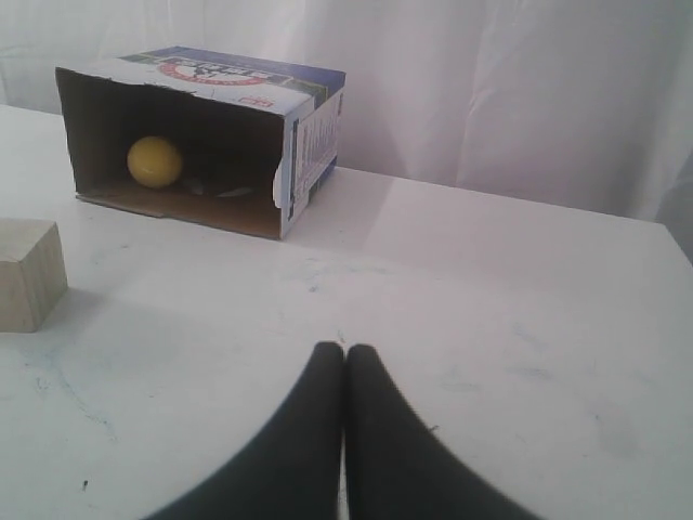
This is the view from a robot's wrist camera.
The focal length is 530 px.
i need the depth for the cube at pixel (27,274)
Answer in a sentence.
The estimated depth of the cube at pixel (27,274) from the camera is 37.8 cm.

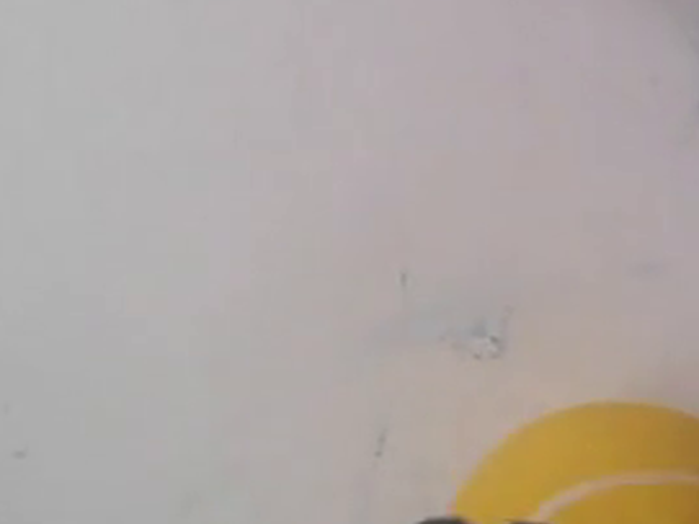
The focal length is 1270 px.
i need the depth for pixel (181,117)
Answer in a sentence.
The estimated depth of pixel (181,117) from the camera is 23.6 cm.

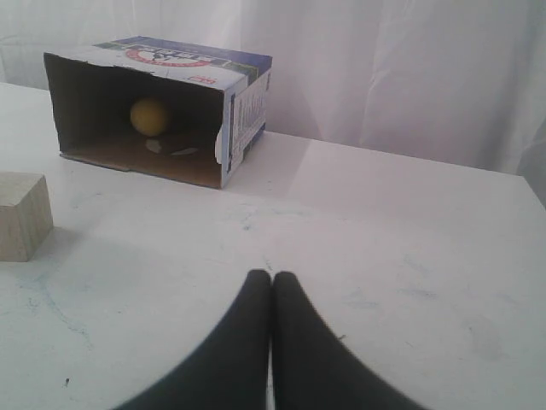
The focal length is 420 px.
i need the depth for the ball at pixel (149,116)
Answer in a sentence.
The estimated depth of the ball at pixel (149,116) from the camera is 67.9 cm.

